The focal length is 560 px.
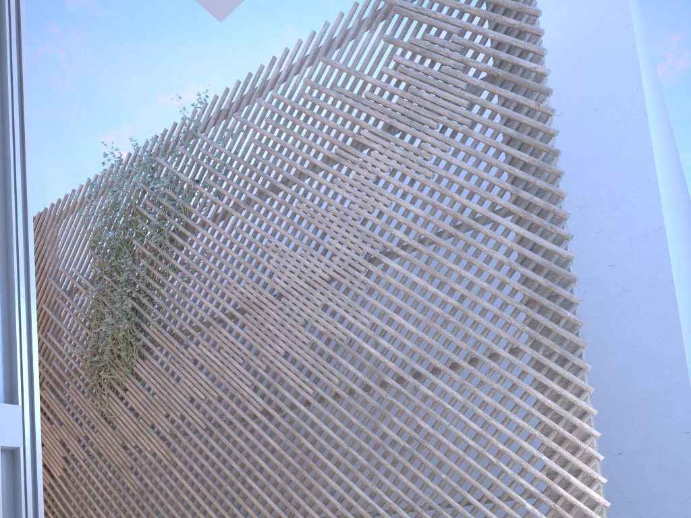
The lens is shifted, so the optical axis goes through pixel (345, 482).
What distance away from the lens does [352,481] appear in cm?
337

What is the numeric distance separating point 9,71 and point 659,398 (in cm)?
369

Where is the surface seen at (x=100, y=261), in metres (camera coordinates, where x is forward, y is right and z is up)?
(4.69, -2.07, 1.87)

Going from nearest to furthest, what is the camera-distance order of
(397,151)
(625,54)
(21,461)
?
(21,461), (397,151), (625,54)

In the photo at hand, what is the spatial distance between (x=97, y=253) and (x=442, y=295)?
3.37 metres

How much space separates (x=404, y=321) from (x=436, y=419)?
62cm

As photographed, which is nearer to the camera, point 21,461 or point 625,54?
point 21,461

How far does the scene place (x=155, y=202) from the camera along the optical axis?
439 centimetres

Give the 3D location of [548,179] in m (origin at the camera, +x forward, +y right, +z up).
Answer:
(2.91, 1.06, 1.59)

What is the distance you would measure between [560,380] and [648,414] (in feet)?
3.20

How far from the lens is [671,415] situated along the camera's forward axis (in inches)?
132

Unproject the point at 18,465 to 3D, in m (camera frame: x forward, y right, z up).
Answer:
(2.14, -1.26, 0.06)

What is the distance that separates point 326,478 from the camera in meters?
3.45

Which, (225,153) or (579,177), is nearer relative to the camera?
(579,177)

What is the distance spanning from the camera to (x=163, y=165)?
436cm

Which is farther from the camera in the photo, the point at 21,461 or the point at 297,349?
the point at 297,349

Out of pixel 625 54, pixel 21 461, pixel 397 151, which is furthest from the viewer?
pixel 625 54

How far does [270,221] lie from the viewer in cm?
377

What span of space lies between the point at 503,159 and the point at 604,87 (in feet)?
2.38

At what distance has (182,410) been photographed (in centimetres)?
414

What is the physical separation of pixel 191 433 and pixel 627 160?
135 inches

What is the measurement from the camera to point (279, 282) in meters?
3.71

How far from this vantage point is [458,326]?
3.04 meters
